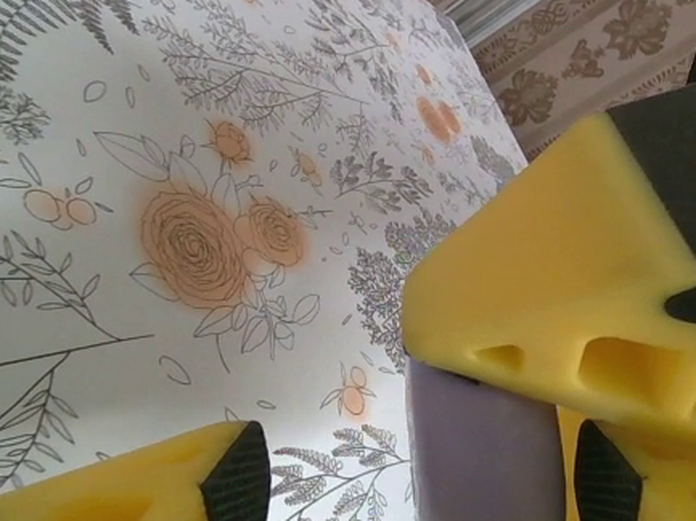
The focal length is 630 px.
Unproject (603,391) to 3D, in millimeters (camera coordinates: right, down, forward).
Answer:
(30, 15, 72)

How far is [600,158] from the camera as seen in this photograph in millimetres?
70

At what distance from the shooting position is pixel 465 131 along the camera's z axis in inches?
19.69

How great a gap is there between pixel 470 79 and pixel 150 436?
1.672 ft

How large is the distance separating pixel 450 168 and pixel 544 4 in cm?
37.0

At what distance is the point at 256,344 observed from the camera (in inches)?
8.03

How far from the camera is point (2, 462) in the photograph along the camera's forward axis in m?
0.13

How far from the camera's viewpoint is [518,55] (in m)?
0.70

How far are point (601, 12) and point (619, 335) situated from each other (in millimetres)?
687

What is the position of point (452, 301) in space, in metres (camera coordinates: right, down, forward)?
(0.013, 0.005, 0.078)

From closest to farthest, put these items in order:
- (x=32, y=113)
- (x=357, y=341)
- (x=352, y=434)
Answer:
1. (x=32, y=113)
2. (x=352, y=434)
3. (x=357, y=341)

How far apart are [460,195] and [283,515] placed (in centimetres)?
27.8

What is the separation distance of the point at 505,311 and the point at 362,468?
0.523 feet

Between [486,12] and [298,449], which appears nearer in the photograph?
[298,449]

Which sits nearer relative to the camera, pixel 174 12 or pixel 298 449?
pixel 298 449

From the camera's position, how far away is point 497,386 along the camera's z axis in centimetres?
8.2

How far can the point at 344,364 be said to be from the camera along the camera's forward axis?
9.23 inches

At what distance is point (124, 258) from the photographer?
180mm

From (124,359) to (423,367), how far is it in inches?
4.04

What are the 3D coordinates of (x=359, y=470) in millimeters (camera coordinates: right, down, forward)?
(4, 70, 214)

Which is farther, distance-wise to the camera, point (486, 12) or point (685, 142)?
point (486, 12)

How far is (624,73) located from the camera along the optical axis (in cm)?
63.1

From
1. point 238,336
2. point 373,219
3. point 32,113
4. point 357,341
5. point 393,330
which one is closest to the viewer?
point 32,113
